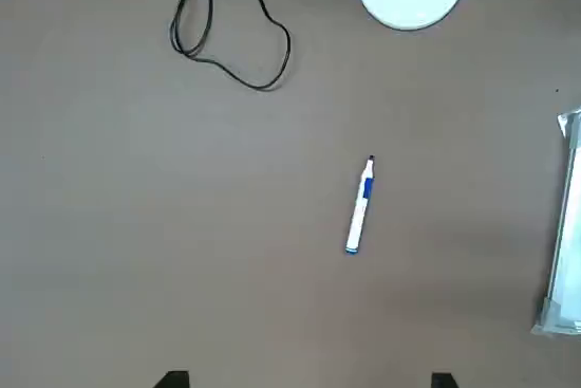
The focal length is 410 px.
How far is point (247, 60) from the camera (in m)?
0.548
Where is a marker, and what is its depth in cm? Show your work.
Position in the image: (358, 205)
Edges: (350, 254), (372, 156)
Size in pixels = sqrt((372 - 350)**2 + (254 - 156)**2) = 100 px
Physical size ~ 13.7 cm
Distance = focal length * physical size / size in pixels = 410 * 13.7 / 100 = 56.2 cm
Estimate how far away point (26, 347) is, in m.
0.634
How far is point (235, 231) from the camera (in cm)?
58.5
